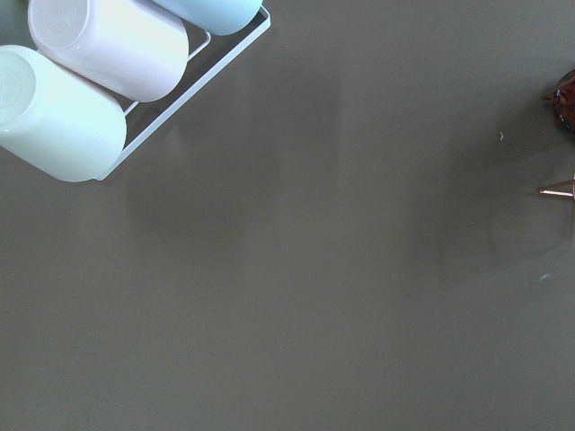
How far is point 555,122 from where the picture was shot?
0.395 metres

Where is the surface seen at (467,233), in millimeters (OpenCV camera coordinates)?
(168, 15, 390)

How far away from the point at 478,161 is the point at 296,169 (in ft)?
0.565

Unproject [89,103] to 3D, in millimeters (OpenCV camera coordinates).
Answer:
(-132, -76, 278)

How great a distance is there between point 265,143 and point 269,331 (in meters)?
0.177

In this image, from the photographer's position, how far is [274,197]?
1.296 ft

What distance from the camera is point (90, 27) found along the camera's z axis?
0.811 ft

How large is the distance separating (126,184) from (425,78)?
30.3cm

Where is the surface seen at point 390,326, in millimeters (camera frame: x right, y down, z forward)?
(94, 100, 385)

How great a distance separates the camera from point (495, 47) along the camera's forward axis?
0.401 m

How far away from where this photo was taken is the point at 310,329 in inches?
15.22

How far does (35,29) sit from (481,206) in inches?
14.81

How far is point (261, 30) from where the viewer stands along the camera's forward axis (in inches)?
15.81

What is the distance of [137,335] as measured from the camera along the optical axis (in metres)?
0.389

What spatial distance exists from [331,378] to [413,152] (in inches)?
8.84

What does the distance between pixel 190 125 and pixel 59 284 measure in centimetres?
19.4

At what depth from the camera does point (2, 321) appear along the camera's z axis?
0.391 m

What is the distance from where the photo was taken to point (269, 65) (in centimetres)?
40.3
